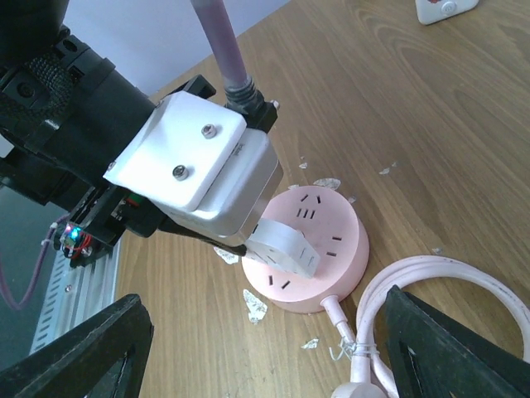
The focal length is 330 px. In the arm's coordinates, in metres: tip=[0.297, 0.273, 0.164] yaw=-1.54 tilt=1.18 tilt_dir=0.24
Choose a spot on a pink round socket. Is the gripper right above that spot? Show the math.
Pink round socket: pixel (315, 211)
Where the gripper would land: (369, 380)
Gap right in the picture ~ -0.017 m
Gap up in the picture ~ 0.123 m
Picture right, in the arm's axes = (cos(yaw), sin(yaw)) = (cos(-1.54), sin(-1.54)) = (0.031, -1.000)
Picture up, in the arm's axes = (-sin(yaw), cos(yaw)) = (1.000, 0.031)
Move = gap right * picture right + gap up * picture up = -0.017 * (0.031, -1.000) + 0.123 * (1.000, 0.031) = (0.122, 0.021) m
Goal = tip + move = (0.297, 0.273) + (0.122, 0.021) = (0.419, 0.294) m
Distance to move = sqrt(0.122**2 + 0.021**2) = 0.124 m
Lined up (within 0.02 m)? 0.124 >= 0.02, so no
